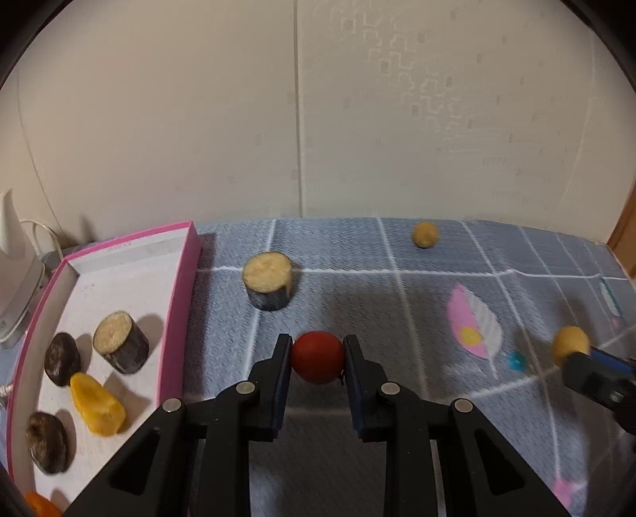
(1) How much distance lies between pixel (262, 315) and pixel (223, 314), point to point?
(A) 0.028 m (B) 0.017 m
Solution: (A) 0.028 m
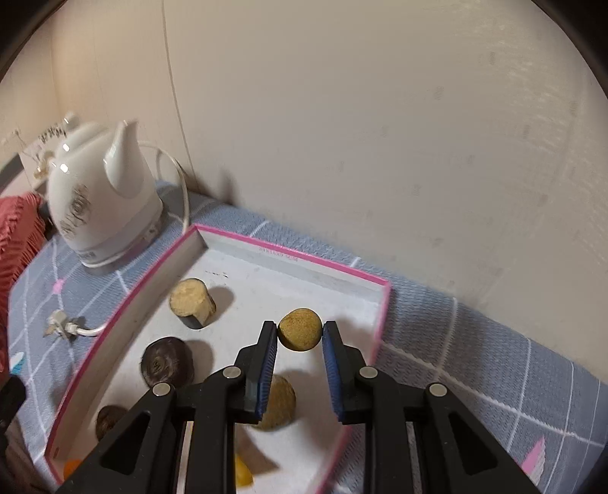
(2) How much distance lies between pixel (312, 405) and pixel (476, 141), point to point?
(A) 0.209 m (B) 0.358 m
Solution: (A) 0.209 m
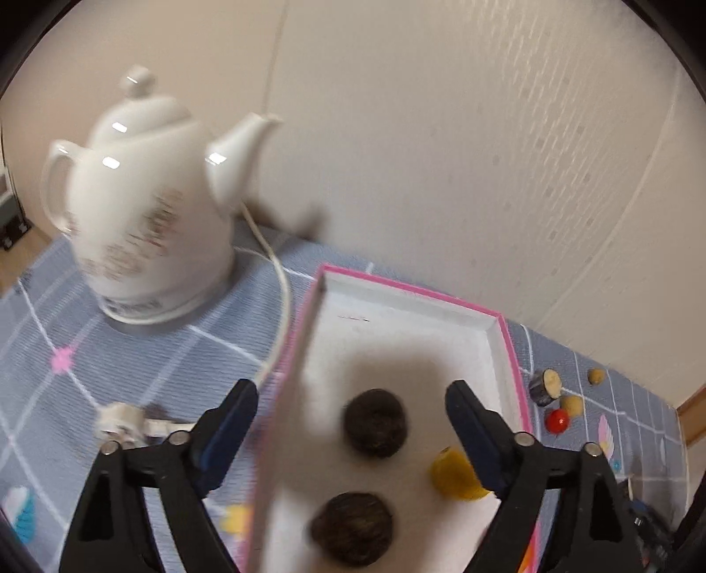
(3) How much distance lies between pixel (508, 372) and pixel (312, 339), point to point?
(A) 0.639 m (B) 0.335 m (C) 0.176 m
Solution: (C) 0.176 m
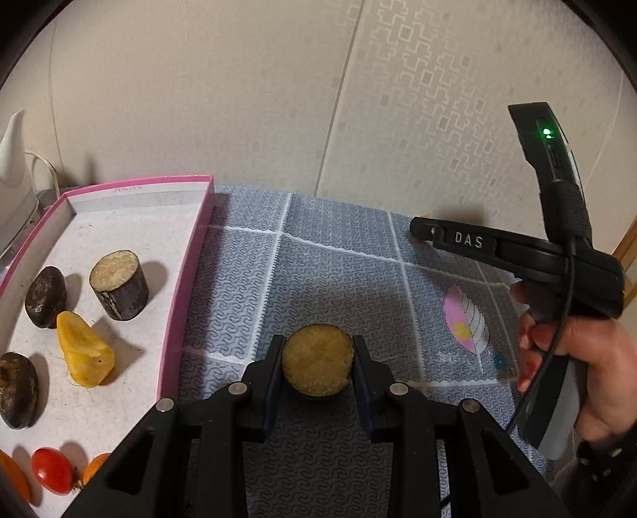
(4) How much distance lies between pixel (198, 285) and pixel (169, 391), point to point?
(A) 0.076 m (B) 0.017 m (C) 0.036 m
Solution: (A) 0.076 m
